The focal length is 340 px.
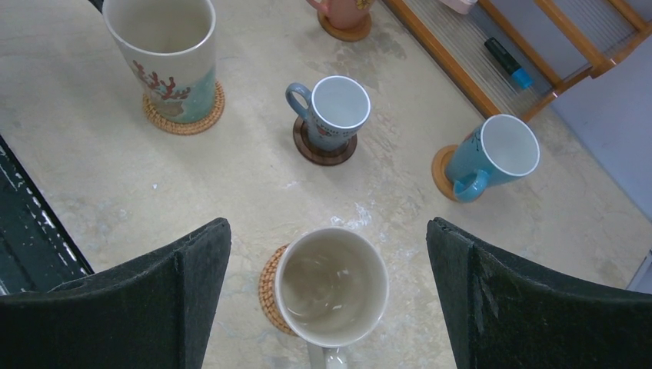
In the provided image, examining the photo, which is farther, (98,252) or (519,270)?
(98,252)

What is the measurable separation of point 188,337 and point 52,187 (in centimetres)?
36.8

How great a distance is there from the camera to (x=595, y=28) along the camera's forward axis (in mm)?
495

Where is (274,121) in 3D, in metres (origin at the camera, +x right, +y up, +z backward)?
(-0.078, 0.092, -0.451)

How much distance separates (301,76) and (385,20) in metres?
0.20

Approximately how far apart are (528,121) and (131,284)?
2.097ft

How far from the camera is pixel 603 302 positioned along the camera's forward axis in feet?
0.17

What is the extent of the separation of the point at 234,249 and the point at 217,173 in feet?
0.32

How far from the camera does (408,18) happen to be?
1.799ft

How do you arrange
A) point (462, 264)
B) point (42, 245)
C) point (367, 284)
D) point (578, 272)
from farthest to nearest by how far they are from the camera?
point (578, 272), point (42, 245), point (367, 284), point (462, 264)

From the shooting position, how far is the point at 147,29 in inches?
12.80

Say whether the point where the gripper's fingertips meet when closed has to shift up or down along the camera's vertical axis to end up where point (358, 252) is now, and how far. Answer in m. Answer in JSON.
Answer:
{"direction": "down", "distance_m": 0.039}

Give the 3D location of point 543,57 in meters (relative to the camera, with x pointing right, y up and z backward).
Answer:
(0.377, 0.238, -0.590)

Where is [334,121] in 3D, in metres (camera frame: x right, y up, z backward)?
(0.003, 0.081, -0.389)

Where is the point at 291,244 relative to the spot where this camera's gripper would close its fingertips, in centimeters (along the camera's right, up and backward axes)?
(-3.0, -2.8, -11.2)

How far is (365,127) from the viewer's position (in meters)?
0.48

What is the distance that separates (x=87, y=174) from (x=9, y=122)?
10.2cm

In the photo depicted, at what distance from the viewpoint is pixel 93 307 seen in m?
0.06

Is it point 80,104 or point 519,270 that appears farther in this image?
point 80,104

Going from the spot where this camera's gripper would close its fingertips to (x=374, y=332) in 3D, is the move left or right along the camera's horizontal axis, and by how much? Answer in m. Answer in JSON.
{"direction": "right", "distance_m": 0.052}

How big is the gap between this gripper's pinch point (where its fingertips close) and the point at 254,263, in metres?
0.27

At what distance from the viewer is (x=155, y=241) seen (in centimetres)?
37.0

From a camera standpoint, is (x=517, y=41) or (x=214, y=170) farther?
(x=517, y=41)

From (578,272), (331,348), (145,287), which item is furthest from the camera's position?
(578,272)

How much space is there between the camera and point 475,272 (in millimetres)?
100

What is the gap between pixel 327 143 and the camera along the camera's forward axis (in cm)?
41.0

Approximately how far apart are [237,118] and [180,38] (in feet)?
0.38
